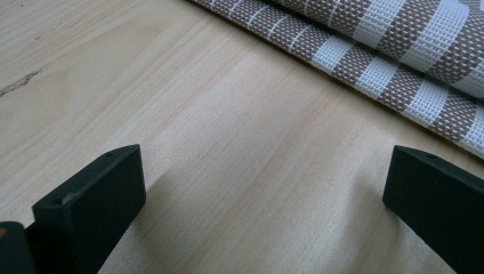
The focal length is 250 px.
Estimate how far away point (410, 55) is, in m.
0.103
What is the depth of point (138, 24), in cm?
14.2
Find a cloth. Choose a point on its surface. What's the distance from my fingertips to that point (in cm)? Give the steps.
Where the fingertips would meet: pixel (263, 153), depth: about 11.4 cm
Cloth: pixel (442, 109), depth: about 10.3 cm
Ahead = object depth - fingertip depth = 10.3 - 11.4 = -1.1 cm
Right of the fingertips: about 7.4 cm
Down from the fingertips: about -1.9 cm
Total distance = sqrt(ahead^2 + right^2 + down^2) = sqrt((-1.1)^2 + 7.4^2 + (-1.9)^2) = 7.7 cm
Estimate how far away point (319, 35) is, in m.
0.121
